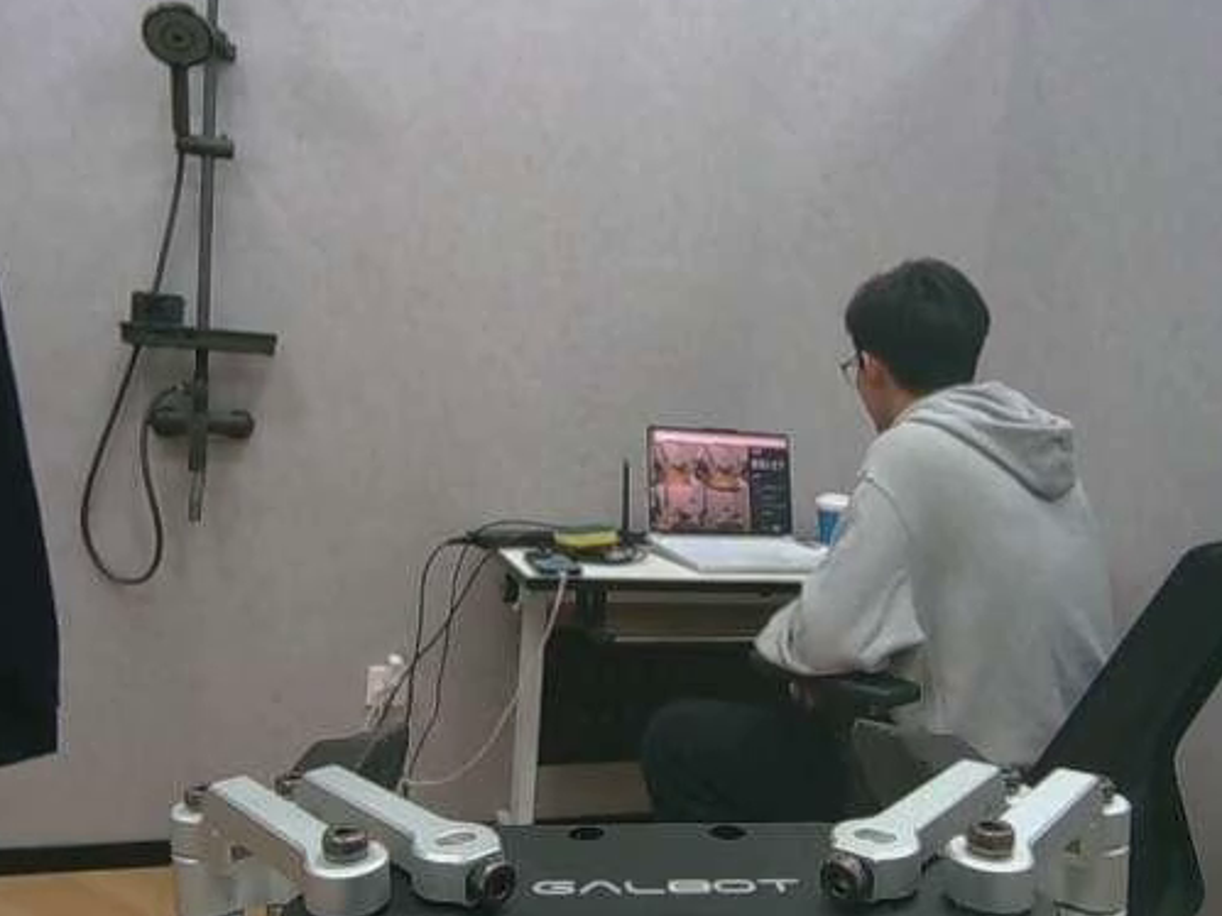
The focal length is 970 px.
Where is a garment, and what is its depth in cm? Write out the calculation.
Position in the image: (963, 579)
Endpoints: (915, 678), (1064, 422)
Apparent size = sqrt((1064 - 915)**2 + (678 - 422)**2) = 296 px
True size ~ 39.9 cm
Distance = focal length * true size / apparent size = 970 * 39.9 / 296 = 130.8 cm
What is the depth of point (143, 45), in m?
1.845
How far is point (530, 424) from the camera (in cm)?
214.9
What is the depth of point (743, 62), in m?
2.168
